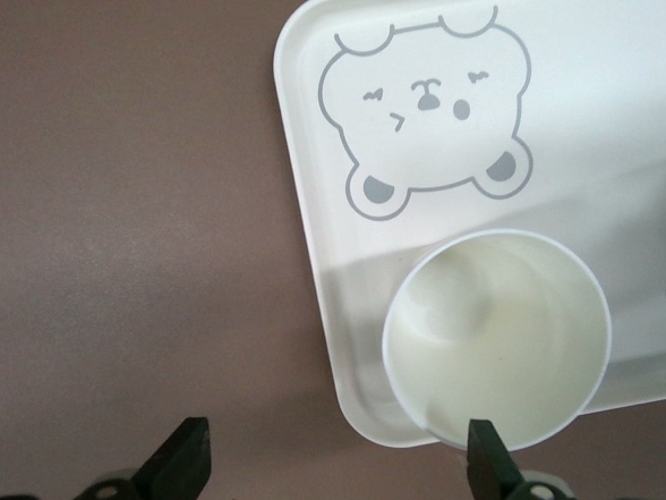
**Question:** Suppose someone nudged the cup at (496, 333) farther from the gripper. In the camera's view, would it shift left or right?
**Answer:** right

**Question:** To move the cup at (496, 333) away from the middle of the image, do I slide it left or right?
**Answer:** right

